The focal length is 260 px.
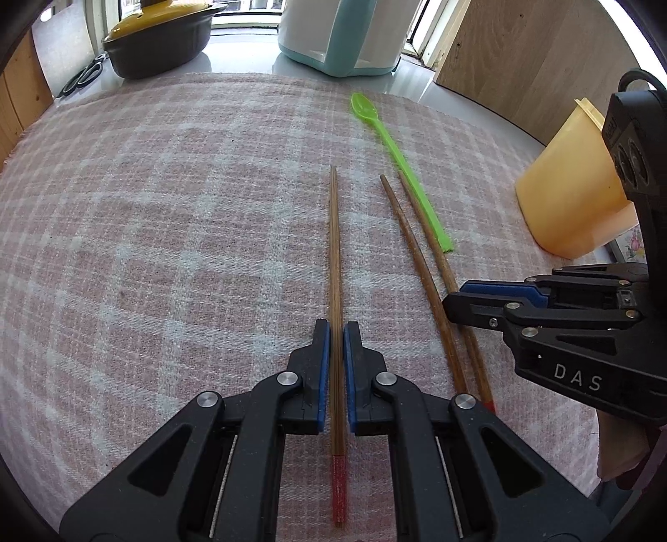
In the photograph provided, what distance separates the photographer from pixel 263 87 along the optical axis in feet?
0.669

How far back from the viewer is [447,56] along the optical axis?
0.270 metres

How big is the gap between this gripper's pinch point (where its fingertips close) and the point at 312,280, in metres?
0.029

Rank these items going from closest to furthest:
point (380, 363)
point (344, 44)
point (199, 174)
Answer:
point (380, 363)
point (199, 174)
point (344, 44)

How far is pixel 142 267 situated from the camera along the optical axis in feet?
0.380

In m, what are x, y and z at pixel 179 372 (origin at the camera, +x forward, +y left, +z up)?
(0.101, 0.076, -0.053)

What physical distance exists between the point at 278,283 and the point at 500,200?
0.726 ft

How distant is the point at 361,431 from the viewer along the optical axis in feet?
0.217

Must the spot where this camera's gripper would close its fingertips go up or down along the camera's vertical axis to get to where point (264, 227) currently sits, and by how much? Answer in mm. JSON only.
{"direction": "up", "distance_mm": 55}

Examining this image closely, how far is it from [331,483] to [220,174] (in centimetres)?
19.3

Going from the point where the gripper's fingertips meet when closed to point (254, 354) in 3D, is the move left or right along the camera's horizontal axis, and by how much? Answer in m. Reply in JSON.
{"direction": "left", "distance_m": 0.038}

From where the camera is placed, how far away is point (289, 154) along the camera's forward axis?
0.170 meters

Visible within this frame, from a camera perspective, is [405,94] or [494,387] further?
[405,94]

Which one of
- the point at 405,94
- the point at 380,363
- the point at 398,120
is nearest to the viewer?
the point at 380,363

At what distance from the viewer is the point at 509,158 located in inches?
10.22

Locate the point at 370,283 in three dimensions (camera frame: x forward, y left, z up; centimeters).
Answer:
(14.3, -2.0, -1.1)

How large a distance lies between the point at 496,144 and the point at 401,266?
261 mm

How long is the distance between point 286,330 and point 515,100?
510 millimetres

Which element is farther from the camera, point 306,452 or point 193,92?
point 193,92

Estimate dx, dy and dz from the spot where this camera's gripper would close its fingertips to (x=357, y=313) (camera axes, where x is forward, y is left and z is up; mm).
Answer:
(4, -12, 8)

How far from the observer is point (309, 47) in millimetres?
214

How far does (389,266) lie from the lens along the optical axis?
0.493 feet

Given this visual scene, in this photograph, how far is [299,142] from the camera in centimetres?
17.8

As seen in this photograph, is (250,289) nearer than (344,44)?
Yes

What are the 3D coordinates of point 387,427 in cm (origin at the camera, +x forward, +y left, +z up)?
(6.5, -1.6, -5.0)

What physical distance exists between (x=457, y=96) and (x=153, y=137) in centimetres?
41.9

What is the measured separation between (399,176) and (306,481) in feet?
0.679
